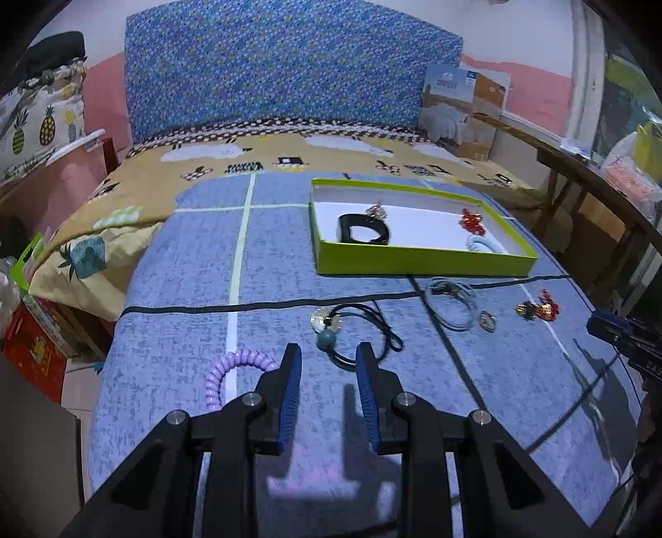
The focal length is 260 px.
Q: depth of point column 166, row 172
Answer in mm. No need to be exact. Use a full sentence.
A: The distance between the lens and point column 166, row 172 is 568 mm.
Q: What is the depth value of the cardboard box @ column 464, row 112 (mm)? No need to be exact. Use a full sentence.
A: The cardboard box @ column 464, row 112 is at a depth of 946 mm.
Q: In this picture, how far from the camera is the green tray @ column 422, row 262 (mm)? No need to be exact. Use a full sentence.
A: Looking through the camera, the green tray @ column 422, row 262 is about 223 mm away.
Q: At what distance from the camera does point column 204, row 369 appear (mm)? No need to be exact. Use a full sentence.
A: Seen from the camera, point column 204, row 369 lies at a depth of 144 mm.
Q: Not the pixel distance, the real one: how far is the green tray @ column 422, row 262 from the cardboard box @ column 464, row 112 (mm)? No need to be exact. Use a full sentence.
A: The direct distance between the green tray @ column 422, row 262 and the cardboard box @ column 464, row 112 works out to 1284 mm.
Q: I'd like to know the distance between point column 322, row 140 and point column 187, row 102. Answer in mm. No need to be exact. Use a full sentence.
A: The 3D distance between point column 322, row 140 and point column 187, row 102 comes to 773 mm.
